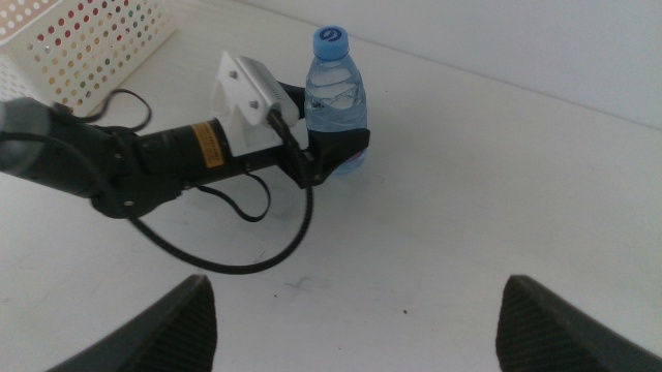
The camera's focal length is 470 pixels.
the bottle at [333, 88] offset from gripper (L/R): left 6mm
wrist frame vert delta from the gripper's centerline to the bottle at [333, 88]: up 6mm
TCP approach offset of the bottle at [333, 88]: 330mm
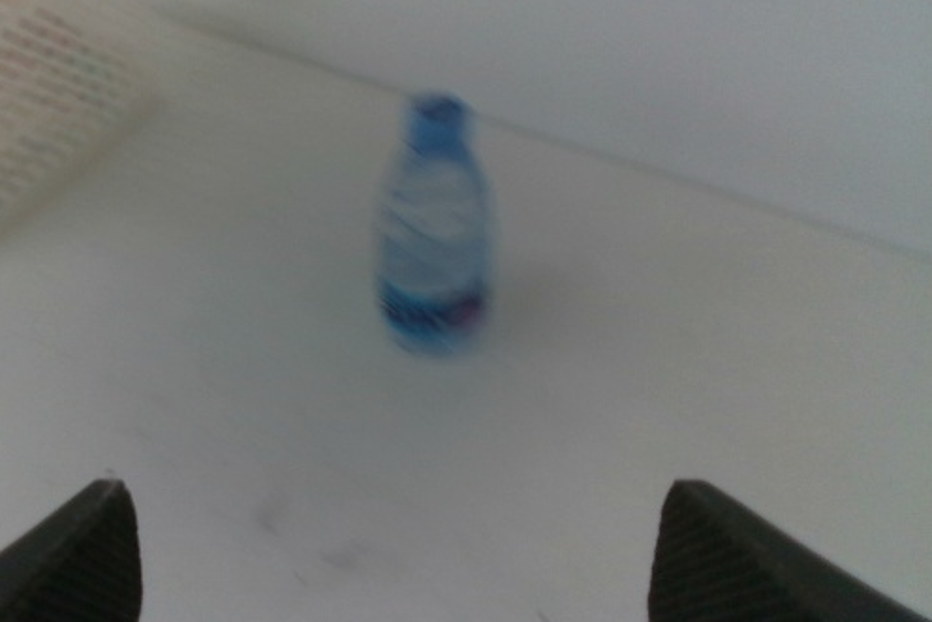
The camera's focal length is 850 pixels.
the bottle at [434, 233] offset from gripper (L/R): right 37mm
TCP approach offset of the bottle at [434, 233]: 335mm
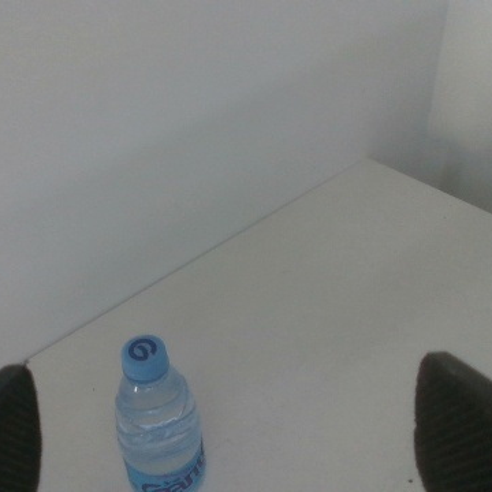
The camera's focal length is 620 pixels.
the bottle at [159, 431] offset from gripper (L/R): left 36mm
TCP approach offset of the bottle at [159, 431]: 257mm
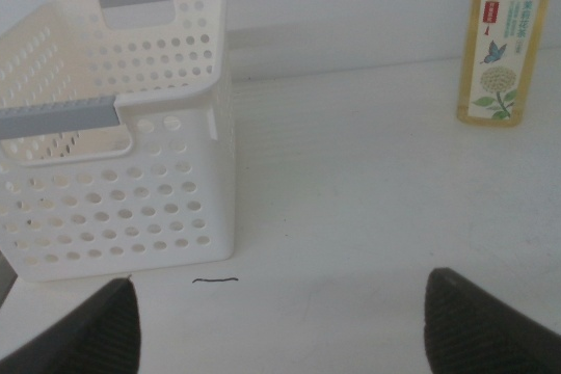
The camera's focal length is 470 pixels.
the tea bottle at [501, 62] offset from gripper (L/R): right 198mm
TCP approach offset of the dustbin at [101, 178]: 159mm
